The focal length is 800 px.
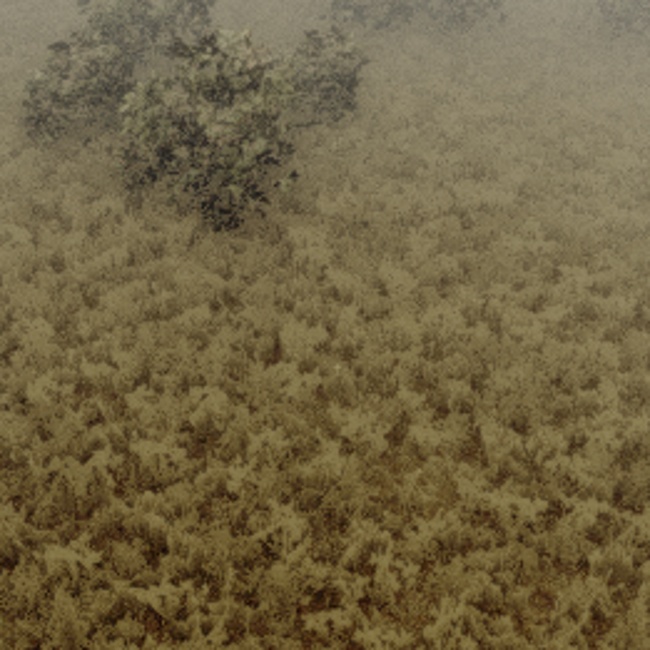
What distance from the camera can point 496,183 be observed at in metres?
15.1

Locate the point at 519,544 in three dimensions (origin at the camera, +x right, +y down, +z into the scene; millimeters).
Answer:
(2112, 2280, 8839)

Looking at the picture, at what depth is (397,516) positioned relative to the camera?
9058 mm

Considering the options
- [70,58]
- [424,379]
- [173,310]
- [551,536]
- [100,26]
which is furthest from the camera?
[100,26]

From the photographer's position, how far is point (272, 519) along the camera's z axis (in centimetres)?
918

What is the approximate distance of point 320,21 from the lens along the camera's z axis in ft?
74.1

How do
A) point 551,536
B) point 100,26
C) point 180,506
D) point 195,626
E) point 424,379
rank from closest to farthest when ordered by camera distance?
point 195,626 → point 551,536 → point 180,506 → point 424,379 → point 100,26

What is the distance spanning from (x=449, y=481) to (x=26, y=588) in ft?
15.3

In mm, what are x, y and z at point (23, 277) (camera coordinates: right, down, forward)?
(-4608, -822, 12796)

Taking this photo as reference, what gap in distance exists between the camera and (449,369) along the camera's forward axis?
36.3 ft

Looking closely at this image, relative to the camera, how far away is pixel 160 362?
35.8ft

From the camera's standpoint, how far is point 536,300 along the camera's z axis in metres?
12.8

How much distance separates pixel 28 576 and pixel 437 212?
28.8 feet

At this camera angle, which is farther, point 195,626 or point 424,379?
point 424,379

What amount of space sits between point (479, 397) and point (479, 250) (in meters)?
3.75

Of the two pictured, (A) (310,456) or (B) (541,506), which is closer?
(B) (541,506)

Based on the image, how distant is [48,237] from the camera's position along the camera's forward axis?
13172 mm

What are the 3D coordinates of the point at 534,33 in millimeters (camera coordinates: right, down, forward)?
(6348, -8823, 22624)

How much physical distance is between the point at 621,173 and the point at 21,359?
1168 centimetres

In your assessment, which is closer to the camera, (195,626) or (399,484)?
(195,626)

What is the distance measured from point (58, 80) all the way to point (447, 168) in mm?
7811

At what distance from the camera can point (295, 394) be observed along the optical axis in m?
10.5

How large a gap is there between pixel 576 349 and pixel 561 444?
5.88 feet
